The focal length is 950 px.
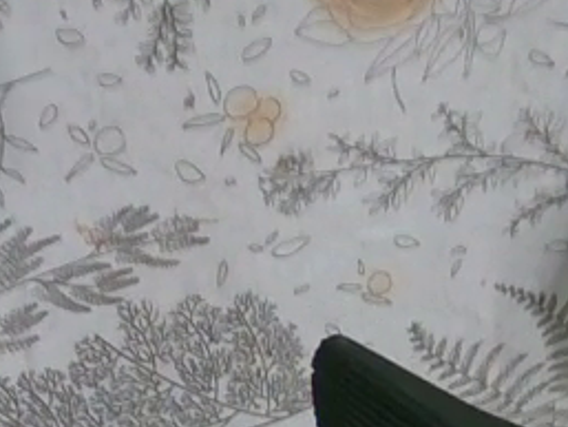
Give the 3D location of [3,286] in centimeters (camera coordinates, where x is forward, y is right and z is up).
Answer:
(24.6, -7.5, -2.0)

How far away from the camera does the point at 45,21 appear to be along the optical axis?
22.9 cm

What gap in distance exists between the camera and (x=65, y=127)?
0.239m

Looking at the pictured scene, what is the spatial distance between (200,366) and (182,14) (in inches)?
3.97

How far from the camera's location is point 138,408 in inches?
10.77

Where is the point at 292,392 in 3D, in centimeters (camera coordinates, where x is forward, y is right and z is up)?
(29.3, 0.1, -5.4)

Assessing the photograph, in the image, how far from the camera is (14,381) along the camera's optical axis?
0.255m

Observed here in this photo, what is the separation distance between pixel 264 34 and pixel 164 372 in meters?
0.099

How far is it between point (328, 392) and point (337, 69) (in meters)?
0.136

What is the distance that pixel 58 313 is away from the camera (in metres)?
0.254

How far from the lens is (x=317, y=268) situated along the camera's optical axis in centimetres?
28.3

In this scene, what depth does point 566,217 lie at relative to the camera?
12.30 inches

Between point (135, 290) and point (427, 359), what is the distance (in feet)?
0.321

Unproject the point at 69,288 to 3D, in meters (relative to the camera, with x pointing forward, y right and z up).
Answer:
(0.253, -0.058, -0.020)

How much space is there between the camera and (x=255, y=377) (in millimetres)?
286

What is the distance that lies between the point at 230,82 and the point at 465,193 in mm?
81

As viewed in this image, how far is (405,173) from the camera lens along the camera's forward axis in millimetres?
284
